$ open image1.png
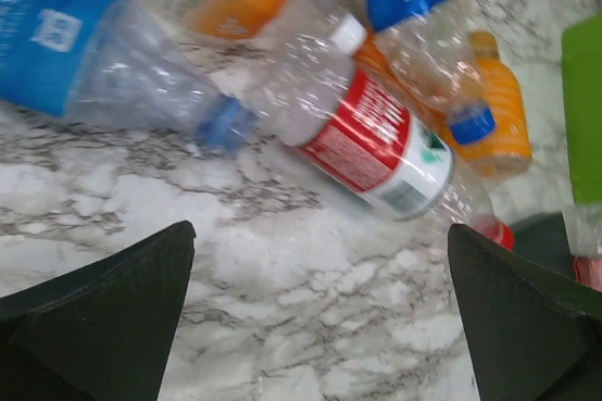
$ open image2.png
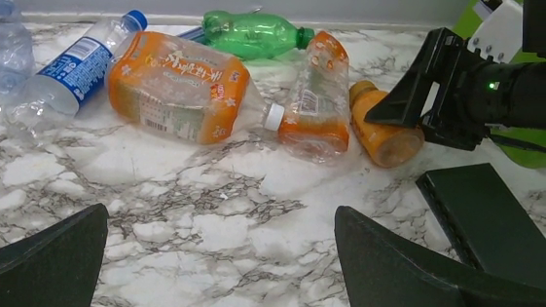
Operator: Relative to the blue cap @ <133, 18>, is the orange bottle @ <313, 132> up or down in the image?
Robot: down
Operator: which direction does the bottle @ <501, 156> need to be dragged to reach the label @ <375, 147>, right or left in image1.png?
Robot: left
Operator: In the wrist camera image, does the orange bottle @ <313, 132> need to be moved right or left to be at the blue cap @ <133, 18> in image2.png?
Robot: left
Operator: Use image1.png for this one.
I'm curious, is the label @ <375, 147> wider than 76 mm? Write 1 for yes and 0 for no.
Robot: 0
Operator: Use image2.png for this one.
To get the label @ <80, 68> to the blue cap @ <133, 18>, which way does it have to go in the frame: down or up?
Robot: up
